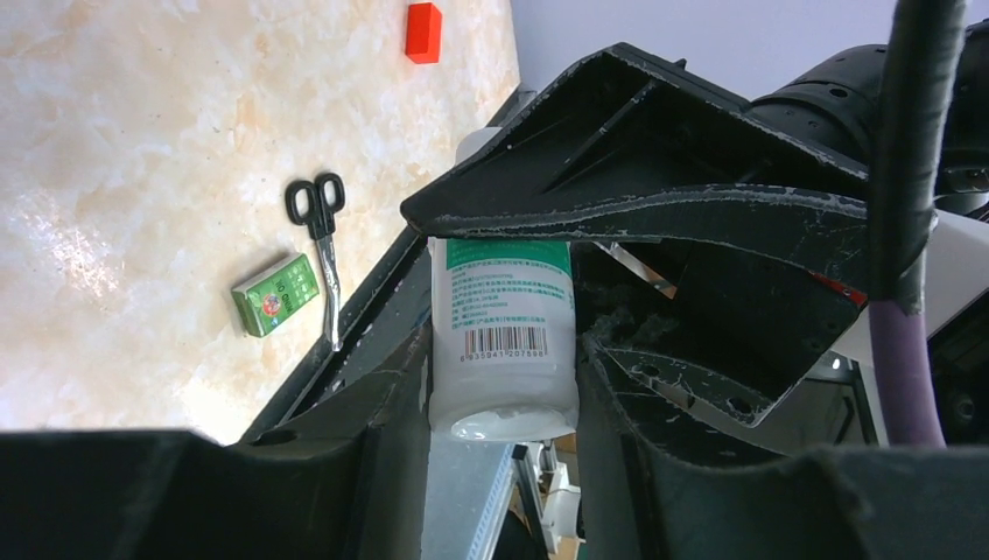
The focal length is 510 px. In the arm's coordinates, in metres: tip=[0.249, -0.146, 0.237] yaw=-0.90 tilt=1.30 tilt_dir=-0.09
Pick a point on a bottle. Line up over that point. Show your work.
Bottle: pixel (503, 399)
Spot straight below the gripper: (53, 303)
Error right in the image ≈ -0.025 m (measured in the arm's xy plane; from this camera angle, the point appears right of the landing spot)
Error up in the image ≈ -0.008 m
Image right, in the arm's axes = (cos(yaw), sin(yaw)) = (cos(-0.90), sin(-0.90)) = (0.622, -0.783)
Image up, in the arm's axes = (-sin(yaw), cos(yaw)) = (0.783, 0.622)
Move = error right · image right + error up · image up = -0.025 · (0.622, -0.783) + (-0.008) · (0.783, 0.622) = (-0.022, 0.015) m
Goal = tip + move = (0.249, -0.146) + (-0.022, 0.015) = (0.227, -0.131) m
Distance to move = √((-0.022)² + 0.015²) = 0.027 m
Lined up before moving (within 0.02 m)? 0.027 ≥ 0.02, so no
